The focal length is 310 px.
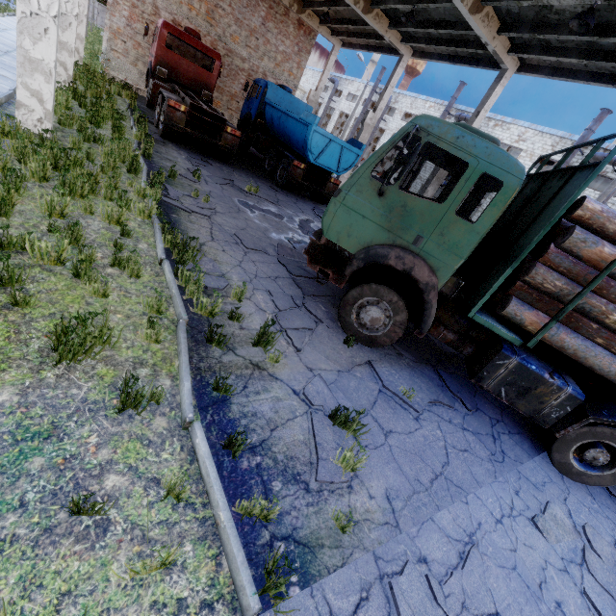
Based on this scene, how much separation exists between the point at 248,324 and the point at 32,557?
326cm

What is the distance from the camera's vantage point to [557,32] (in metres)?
8.73

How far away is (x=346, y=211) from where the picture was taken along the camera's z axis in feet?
16.5

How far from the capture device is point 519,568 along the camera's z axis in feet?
11.3

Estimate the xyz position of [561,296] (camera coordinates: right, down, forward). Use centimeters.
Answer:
(356, -16, 432)

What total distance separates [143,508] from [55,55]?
8812 mm

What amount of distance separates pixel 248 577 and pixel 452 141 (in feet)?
17.5

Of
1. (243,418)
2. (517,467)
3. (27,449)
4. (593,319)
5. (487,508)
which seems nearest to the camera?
(27,449)

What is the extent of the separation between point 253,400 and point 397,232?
3.34m

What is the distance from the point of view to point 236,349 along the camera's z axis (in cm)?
421

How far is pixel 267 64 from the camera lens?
19.5 metres

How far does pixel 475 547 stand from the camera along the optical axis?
331cm

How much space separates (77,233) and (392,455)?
5248 mm

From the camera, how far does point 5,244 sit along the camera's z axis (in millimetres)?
3744

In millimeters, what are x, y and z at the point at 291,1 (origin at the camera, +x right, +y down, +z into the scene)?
(-954, -17356, 17438)

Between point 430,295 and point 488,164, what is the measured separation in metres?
2.00

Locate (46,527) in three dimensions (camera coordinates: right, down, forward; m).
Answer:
(-1.72, 1.45, 2.03)

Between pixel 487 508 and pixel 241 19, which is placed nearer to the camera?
pixel 487 508

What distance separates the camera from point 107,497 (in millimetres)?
2297

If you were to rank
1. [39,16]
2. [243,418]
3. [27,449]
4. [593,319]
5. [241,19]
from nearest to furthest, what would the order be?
[27,449] < [243,418] < [593,319] < [39,16] < [241,19]

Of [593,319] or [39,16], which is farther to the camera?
[39,16]

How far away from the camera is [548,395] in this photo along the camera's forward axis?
4820 millimetres

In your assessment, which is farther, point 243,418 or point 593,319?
point 593,319
